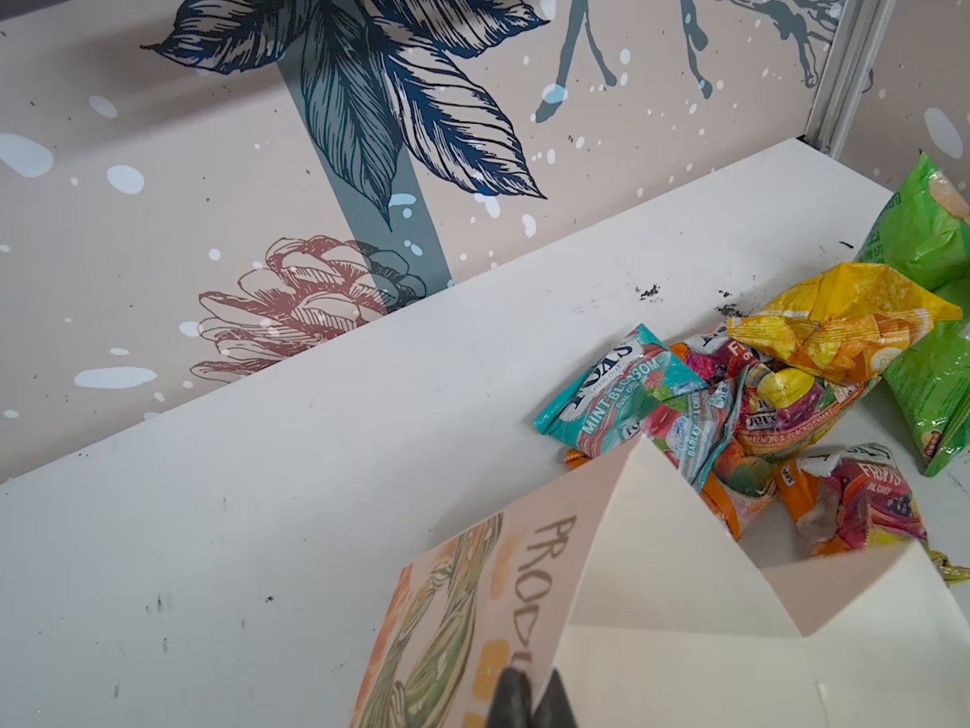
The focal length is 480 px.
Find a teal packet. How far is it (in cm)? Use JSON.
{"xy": [597, 413], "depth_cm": 39.5}
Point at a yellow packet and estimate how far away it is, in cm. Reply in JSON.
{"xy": [848, 318], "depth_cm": 34.2}
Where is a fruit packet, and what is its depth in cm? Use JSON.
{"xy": [924, 238], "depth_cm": 36.2}
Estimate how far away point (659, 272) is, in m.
0.553
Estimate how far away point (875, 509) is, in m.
0.326
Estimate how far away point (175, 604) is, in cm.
40.4
